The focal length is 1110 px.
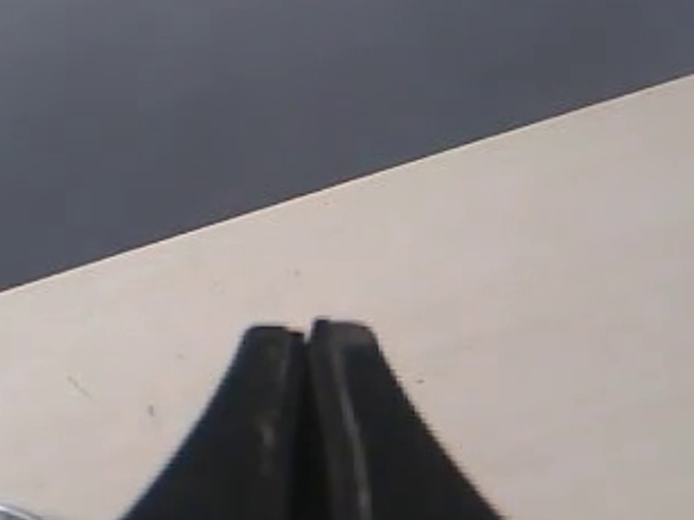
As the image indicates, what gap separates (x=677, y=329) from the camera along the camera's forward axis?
497 millimetres

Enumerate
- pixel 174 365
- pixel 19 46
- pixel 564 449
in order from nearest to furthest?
pixel 564 449 → pixel 174 365 → pixel 19 46

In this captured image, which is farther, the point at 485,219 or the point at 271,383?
the point at 485,219

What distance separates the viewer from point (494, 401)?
48.9 centimetres

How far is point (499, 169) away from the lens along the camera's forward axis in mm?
671

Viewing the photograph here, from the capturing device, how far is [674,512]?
1.348 feet

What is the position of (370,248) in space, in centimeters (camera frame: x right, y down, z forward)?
(1.3, -0.6, 63.1)

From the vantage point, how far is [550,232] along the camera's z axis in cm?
59.3

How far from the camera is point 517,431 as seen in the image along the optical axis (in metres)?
0.469

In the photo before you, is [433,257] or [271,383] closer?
[271,383]

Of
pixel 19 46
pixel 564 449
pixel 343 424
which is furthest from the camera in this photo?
pixel 19 46

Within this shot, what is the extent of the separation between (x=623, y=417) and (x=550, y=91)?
0.590 m

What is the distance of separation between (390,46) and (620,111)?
309 millimetres

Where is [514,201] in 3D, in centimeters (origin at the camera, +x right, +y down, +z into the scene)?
(9.5, -3.3, 63.4)

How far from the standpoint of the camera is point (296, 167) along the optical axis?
996mm

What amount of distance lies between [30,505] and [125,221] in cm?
49.8

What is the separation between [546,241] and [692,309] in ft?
0.327

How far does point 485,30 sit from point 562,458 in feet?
1.927

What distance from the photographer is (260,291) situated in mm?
623

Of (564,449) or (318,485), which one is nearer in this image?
(318,485)

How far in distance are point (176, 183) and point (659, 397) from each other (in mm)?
600

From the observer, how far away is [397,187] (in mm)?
687

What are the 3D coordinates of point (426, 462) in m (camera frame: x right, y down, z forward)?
(0.006, 0.016, 0.091)
